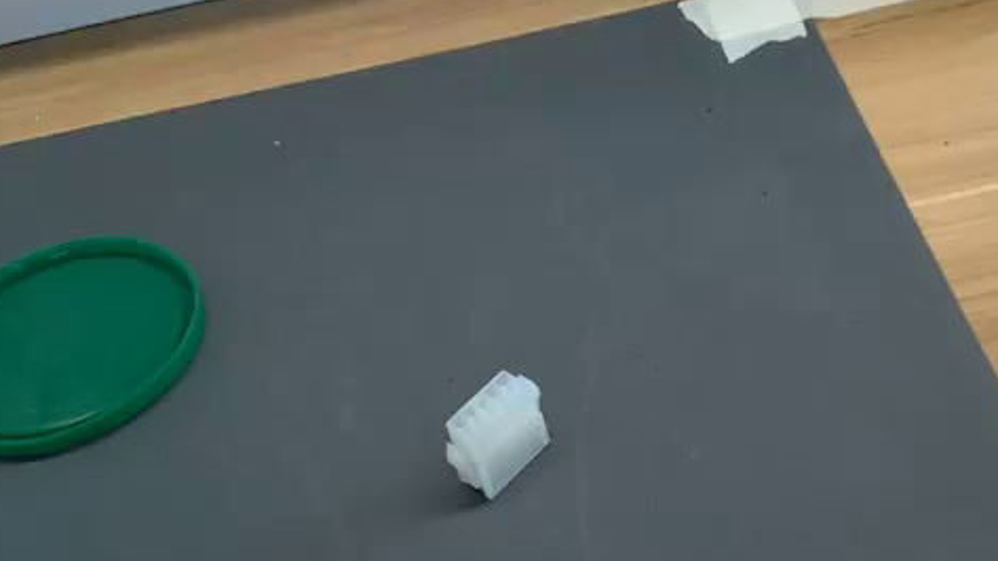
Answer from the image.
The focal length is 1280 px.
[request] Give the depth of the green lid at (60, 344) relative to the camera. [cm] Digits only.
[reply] 39.7
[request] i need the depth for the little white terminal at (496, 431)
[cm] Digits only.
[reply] 32.9
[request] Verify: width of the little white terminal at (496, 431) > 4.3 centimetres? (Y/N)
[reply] N
